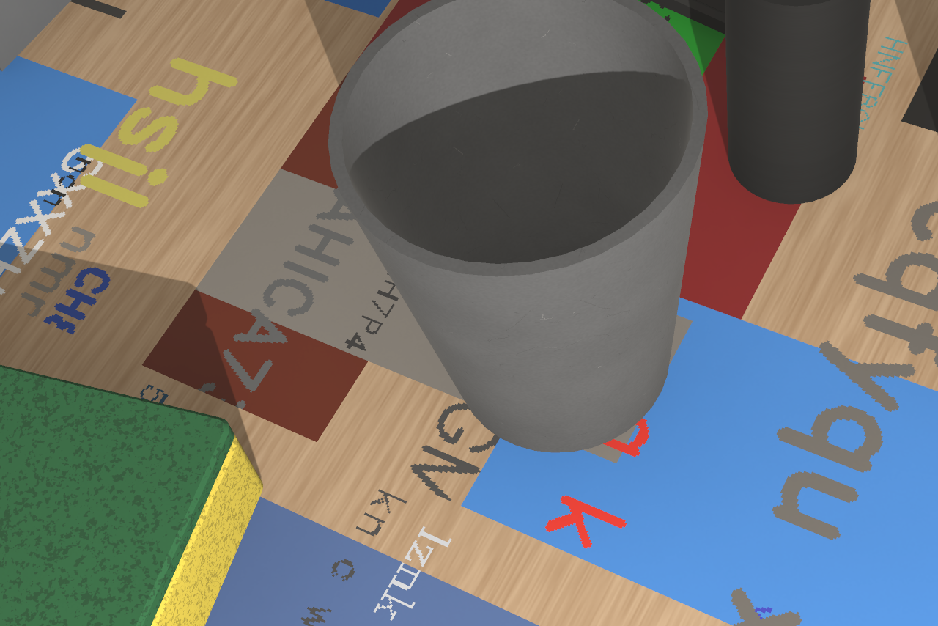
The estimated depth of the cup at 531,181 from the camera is 0.404 meters.
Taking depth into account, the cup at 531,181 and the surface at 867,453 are 0.107 meters apart.
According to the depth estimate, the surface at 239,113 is 0.482 meters from the camera.
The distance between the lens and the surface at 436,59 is 0.366 meters.
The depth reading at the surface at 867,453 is 0.393 meters.
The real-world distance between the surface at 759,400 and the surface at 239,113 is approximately 0.181 meters.
